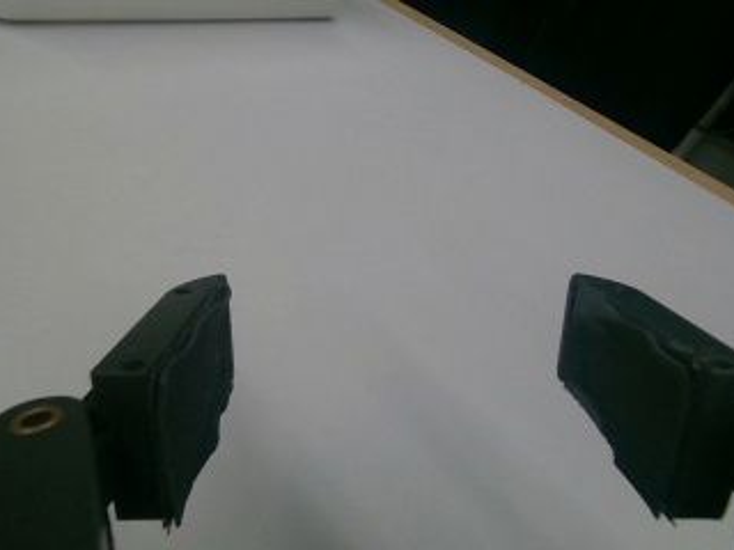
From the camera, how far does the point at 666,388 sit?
0.074 meters

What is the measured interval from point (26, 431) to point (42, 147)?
0.195m

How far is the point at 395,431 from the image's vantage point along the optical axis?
0.520 ft

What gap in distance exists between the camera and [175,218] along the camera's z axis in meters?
0.200

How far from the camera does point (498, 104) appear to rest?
388 millimetres

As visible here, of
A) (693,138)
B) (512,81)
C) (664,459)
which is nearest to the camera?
(664,459)

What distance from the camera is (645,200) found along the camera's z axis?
331mm

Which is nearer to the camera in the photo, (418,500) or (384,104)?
(418,500)

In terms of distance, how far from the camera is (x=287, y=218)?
0.718 feet

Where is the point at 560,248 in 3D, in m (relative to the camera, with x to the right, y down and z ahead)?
(0.100, -0.014, 0.261)

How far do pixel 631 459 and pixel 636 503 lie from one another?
0.102m

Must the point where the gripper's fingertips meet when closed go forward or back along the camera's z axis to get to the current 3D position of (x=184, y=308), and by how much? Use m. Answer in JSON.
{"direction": "back", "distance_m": 0.033}

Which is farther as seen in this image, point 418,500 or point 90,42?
point 90,42

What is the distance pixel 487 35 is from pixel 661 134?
0.616 m

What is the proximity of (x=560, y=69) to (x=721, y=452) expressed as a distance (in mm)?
1695

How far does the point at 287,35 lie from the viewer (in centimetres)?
37.5

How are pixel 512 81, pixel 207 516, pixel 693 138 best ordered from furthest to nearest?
pixel 693 138 → pixel 512 81 → pixel 207 516

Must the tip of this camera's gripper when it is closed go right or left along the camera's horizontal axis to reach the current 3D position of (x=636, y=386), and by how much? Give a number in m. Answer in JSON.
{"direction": "right", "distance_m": 0.038}

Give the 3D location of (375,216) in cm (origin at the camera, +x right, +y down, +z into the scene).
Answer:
(0.4, -2.8, 23.8)

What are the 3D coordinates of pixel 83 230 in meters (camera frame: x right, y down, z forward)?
(-0.106, -0.017, 0.182)

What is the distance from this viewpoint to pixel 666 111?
151.6 centimetres

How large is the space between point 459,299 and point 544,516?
8.9 cm

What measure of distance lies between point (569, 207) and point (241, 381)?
0.736 feet

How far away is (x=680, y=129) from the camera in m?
1.514

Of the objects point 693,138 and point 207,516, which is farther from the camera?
point 693,138

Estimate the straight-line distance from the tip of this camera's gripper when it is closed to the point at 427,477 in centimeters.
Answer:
6.8

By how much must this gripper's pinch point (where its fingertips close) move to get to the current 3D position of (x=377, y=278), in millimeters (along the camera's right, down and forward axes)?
(-1, -5, 94)
